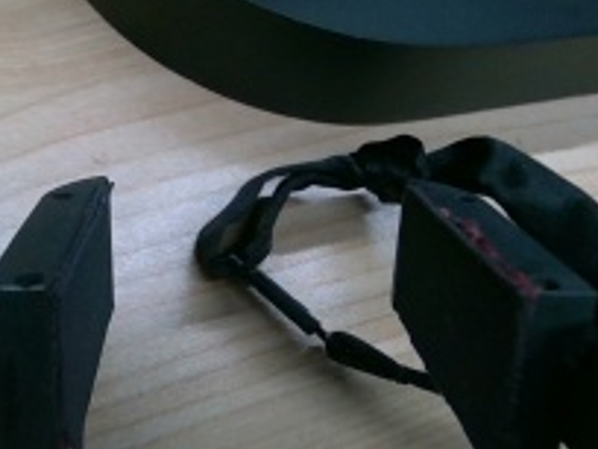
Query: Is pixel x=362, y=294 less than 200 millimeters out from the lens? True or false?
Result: true
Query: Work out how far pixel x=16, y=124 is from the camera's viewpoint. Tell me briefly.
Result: Roughly 129 millimeters.
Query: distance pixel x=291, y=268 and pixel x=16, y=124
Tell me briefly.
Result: That's roughly 67 millimeters.
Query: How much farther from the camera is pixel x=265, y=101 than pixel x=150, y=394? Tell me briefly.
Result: 35 millimeters.
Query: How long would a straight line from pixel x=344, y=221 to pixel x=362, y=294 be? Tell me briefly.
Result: My estimate is 17 millimeters.
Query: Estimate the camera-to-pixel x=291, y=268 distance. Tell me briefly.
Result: Roughly 136 millimeters.
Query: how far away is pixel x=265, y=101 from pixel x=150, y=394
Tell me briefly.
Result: It comes to 72 millimeters.
